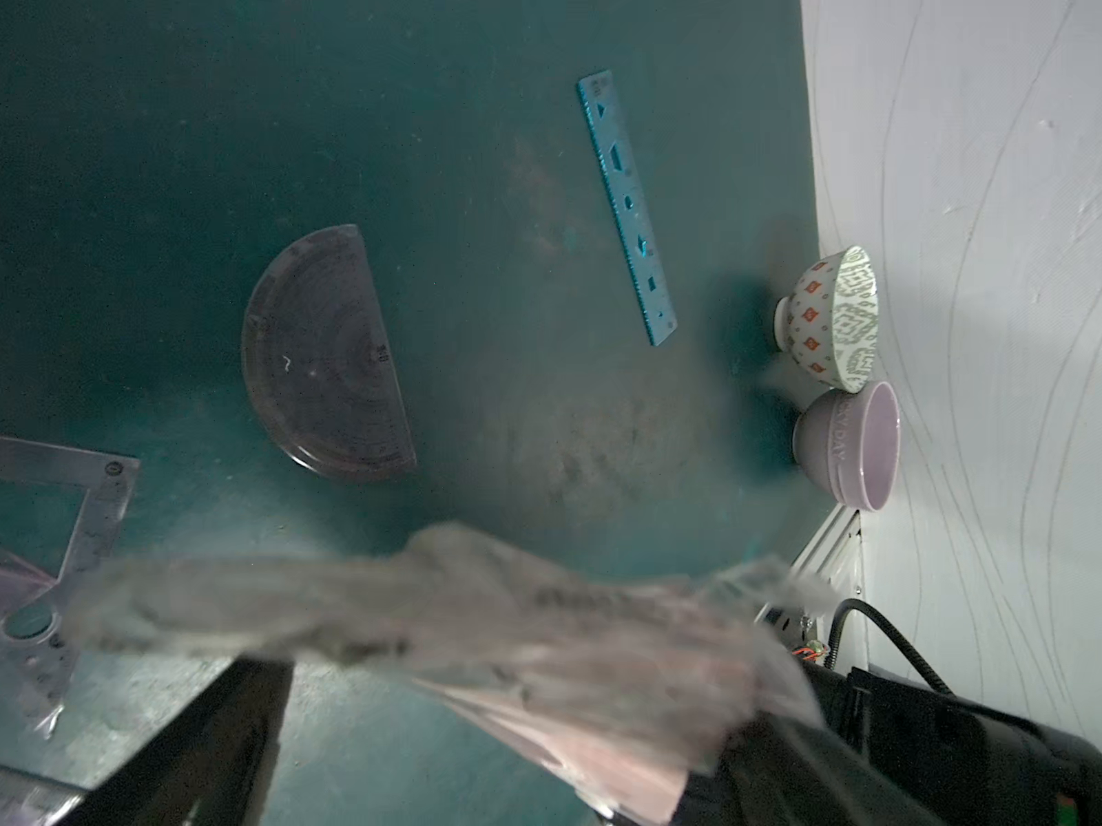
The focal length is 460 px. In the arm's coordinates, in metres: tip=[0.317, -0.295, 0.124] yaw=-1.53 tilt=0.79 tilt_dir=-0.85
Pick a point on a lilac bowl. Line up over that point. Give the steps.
Lilac bowl: at (851, 447)
Going straight down, the gripper lands at: (322, 539)
Offset right in the image ≈ 0.430 m
Offset up in the image ≈ 0.009 m
Image right, in the arm's axes = (cos(yaw), sin(yaw)) = (cos(-1.53), sin(-1.53)) = (0.041, -0.999)
Image up, in the arm's axes = (-sin(yaw), cos(yaw)) = (0.999, 0.041)
Move = offset right × image right + offset up × image up = 0.430 × (0.041, -0.999) + 0.009 × (0.999, 0.041) = (0.027, -0.429) m
Goal = tip + move = (0.317, -0.295) + (0.027, -0.429) = (0.344, -0.724) m
Distance to move = √(0.027² + (-0.429)²) = 0.430 m
Lined up before moving (within 0.02 m)? 0.430 ≥ 0.02, so no
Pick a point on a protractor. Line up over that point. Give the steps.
Protractor: at (324, 357)
Going straight down, the gripper lands at: (322, 539)
Offset right in the image ≈ 0.001 m
Offset up in the image ≈ 0.067 m
Image right, in the arm's axes = (cos(yaw), sin(yaw)) = (cos(-1.53), sin(-1.53)) = (0.041, -0.999)
Image up, in the arm's axes = (-sin(yaw), cos(yaw)) = (0.999, 0.041)
Move = offset right × image right + offset up × image up = 0.001 × (0.041, -0.999) + 0.067 × (0.999, 0.041) = (0.067, 0.002) m
Goal = tip + move = (0.317, -0.295) + (0.067, 0.002) = (0.384, -0.293) m
Distance to move = √(0.067² + 0.002²) = 0.067 m
Lined up before moving (within 0.02 m)? 0.067 ≥ 0.02, so no
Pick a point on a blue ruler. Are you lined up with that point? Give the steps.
Blue ruler: at (626, 206)
Going straight down, the gripper lands at: (322, 539)
Offset right in the image ≈ 0.186 m
Offset up in the image ≈ 0.163 m
Image right, in the arm's axes = (cos(yaw), sin(yaw)) = (cos(-1.53), sin(-1.53)) = (0.041, -0.999)
Image up, in the arm's axes = (-sin(yaw), cos(yaw)) = (0.999, 0.041)
Move = offset right × image right + offset up × image up = 0.186 × (0.041, -0.999) + 0.163 × (0.999, 0.041) = (0.170, -0.179) m
Goal = tip + move = (0.317, -0.295) + (0.170, -0.179) = (0.487, -0.474) m
Distance to move = √(0.170² + (-0.179)²) = 0.247 m
Lined up (within 0.02 m)? 0.247 ≥ 0.02, so no
